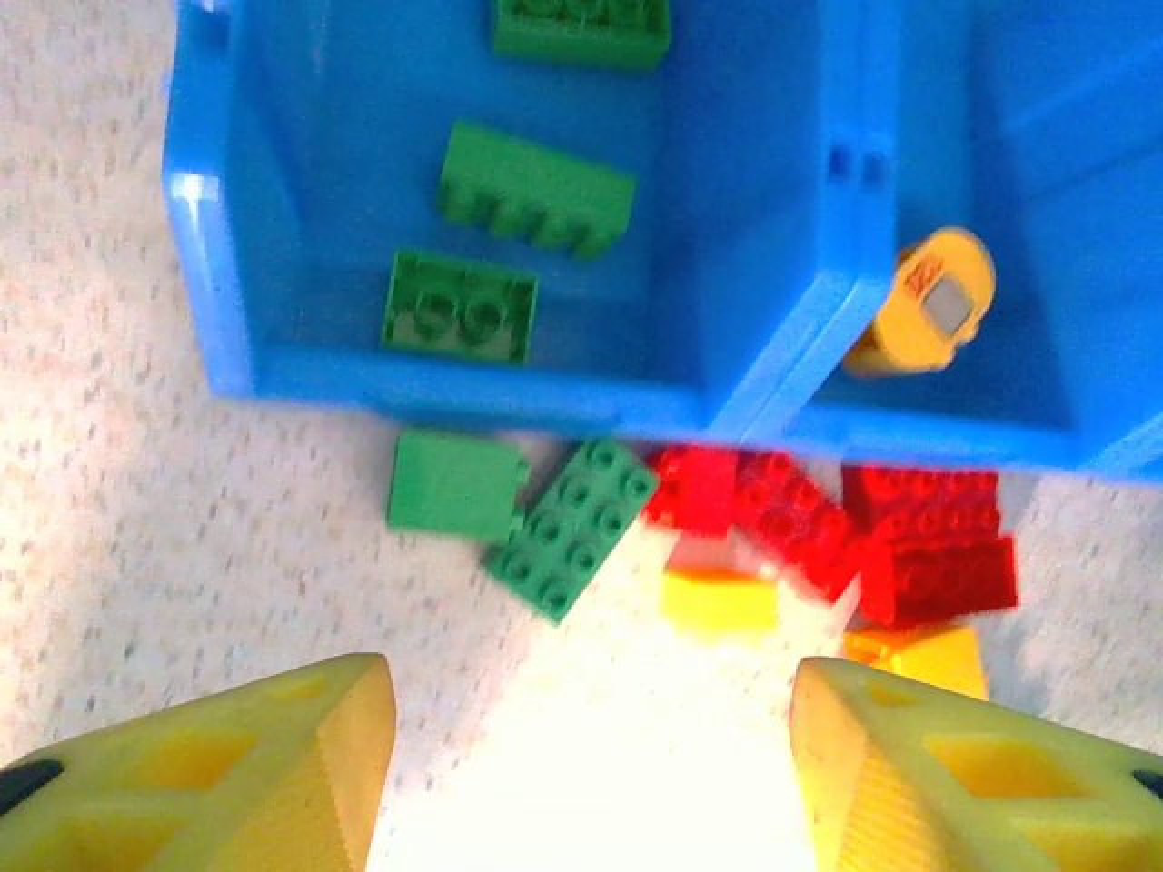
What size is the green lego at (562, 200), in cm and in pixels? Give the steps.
Real span ≈ 6.3 cm
Edges: (444, 169), (630, 219)
Span in pixels = sqrt((630 - 444)^2 + (219 - 169)^2) = 193 px
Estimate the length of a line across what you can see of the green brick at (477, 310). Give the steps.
Real span ≈ 4.7 cm
Edges: (389, 297), (531, 318)
Span in pixels = sqrt((531 - 389)^2 + (318 - 297)^2) = 144 px
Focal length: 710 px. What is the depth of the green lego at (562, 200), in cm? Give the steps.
Distance from the camera = focal length * real span / span in pixels = 710 * 6.3 / 193 = 23.2 cm
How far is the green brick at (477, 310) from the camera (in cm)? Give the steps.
Distance from the camera = focal length * real span / span in pixels = 710 * 4.7 / 144 = 23.2 cm
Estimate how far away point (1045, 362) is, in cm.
27.6
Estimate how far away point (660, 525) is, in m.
0.259
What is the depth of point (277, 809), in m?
0.062
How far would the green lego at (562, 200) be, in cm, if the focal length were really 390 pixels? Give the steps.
Distance from the camera = focal length * real span / span in pixels = 390 * 6.3 / 193 = 12.7 cm
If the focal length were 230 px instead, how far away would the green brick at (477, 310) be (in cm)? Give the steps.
Distance from the camera = focal length * real span / span in pixels = 230 * 4.7 / 144 = 7.5 cm
